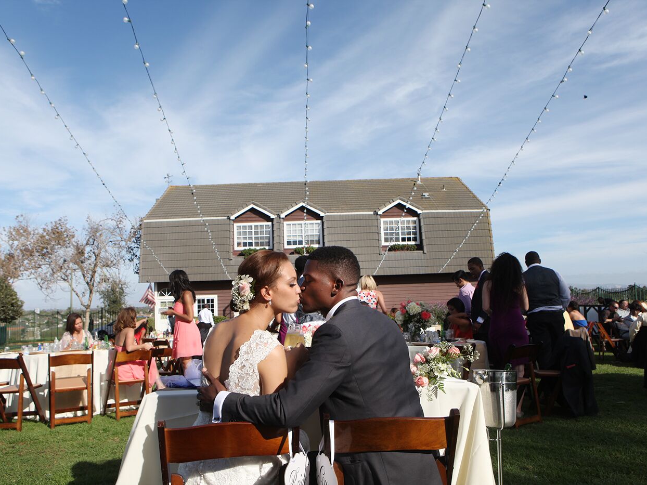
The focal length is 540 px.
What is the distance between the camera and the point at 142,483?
304cm

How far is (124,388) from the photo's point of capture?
26.4ft

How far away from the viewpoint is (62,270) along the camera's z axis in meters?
31.6

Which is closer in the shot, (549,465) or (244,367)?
(244,367)

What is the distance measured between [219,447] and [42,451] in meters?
4.55

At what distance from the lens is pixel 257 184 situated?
2799 centimetres

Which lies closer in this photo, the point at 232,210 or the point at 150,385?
the point at 150,385

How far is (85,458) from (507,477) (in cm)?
398

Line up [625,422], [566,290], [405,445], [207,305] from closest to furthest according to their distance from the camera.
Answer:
[405,445] < [625,422] < [566,290] < [207,305]

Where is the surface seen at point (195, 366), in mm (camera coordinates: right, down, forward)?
(-926, 894, 3879)

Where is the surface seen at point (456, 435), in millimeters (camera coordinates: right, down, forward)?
(543, 791, 2223)

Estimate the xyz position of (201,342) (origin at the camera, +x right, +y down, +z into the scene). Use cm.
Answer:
(-191, 157, 842)

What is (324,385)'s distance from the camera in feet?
7.38

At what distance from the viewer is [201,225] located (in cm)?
2447

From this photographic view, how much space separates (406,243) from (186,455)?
23495mm

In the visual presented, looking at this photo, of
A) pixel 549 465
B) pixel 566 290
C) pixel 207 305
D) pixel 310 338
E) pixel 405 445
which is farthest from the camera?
pixel 207 305

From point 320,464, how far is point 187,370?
6.06 ft

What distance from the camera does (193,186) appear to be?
27.9 metres

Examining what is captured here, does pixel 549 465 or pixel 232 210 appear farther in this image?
pixel 232 210

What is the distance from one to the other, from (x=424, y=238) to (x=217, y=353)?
894 inches

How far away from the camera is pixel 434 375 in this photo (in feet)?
11.3

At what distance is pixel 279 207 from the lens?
2577 cm

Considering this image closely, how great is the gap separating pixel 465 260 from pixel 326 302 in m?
22.8
